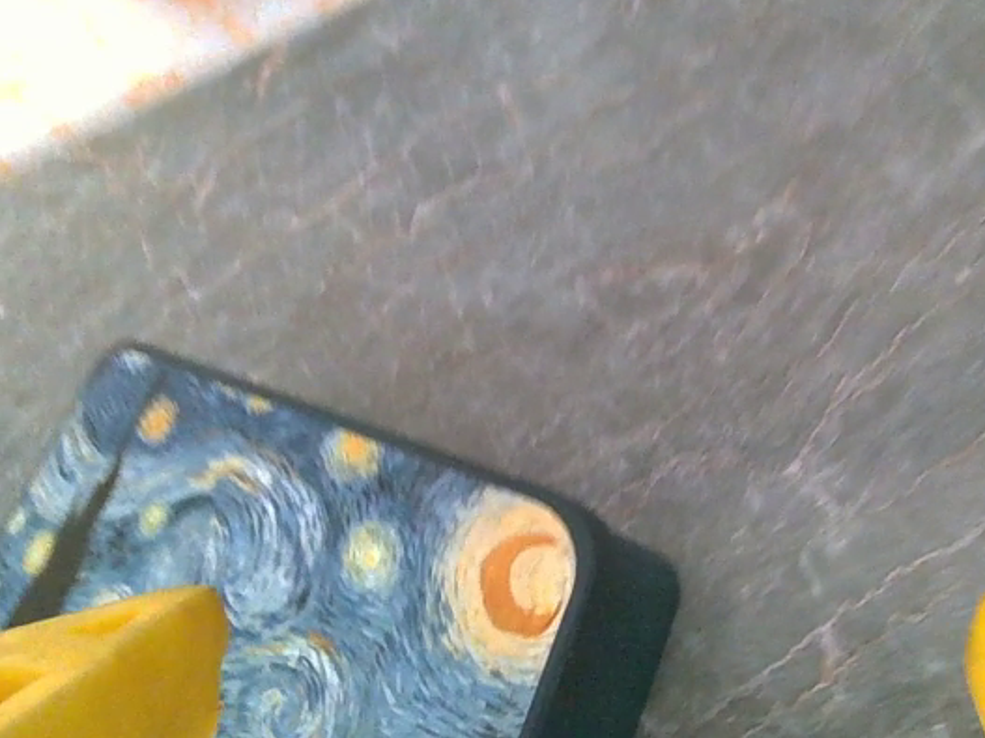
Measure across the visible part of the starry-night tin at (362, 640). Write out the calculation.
Physical size ≈ 18.2 cm
Endpoints: (11, 514), (630, 737)
Apparent size = √((630 - 11)² + (737 - 514)²) = 658 px
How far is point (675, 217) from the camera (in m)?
0.254
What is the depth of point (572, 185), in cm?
27.6
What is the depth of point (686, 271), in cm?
24.5
